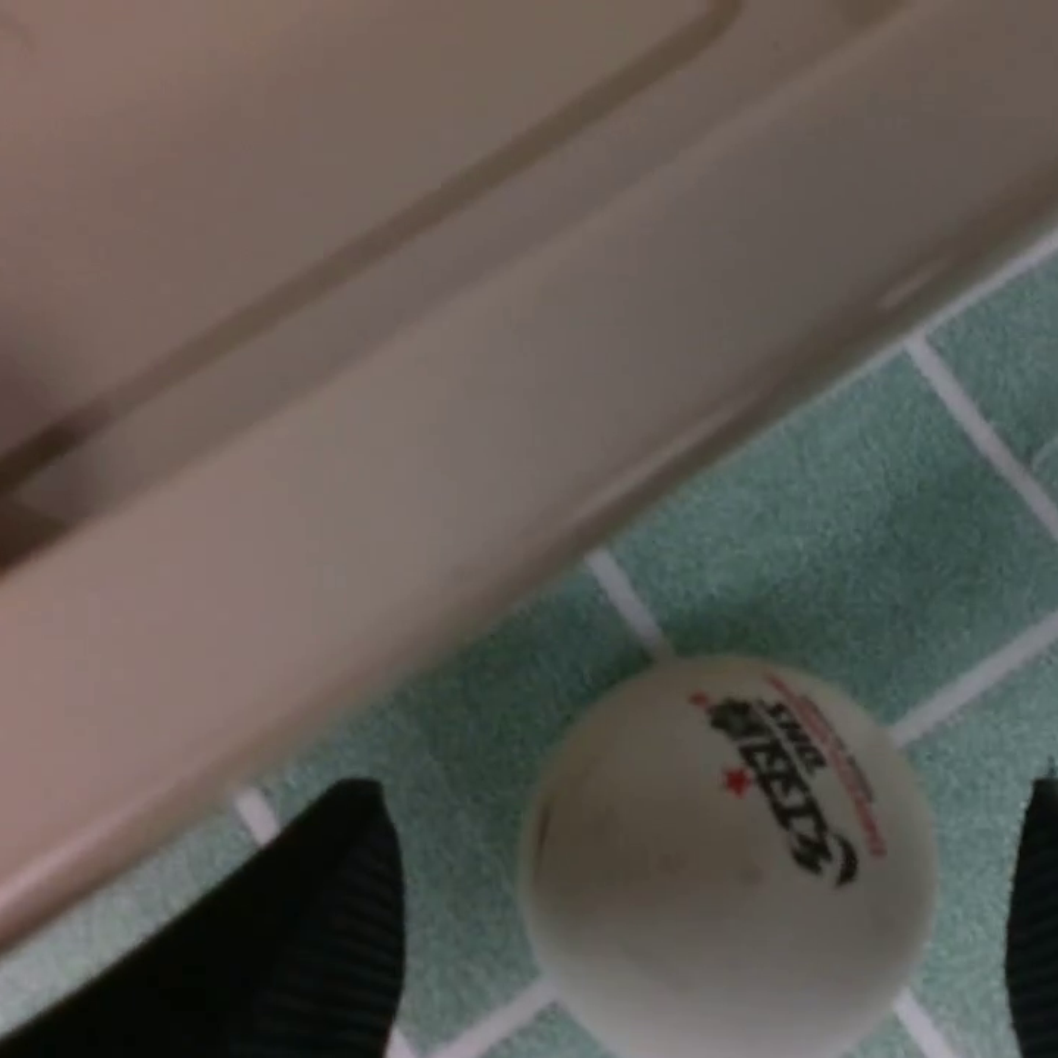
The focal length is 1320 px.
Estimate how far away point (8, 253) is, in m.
0.157
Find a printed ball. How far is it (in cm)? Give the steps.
Position in the image: (732, 858)
Edges: (517, 851), (936, 851)
Size in pixels = 936 - 517 = 419 px
Actual size: about 3.8 cm
Depth = focal length * actual size / size in pixels = 1320 * 3.8 / 419 = 12.0 cm
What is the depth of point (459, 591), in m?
0.063
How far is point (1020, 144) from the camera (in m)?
0.071
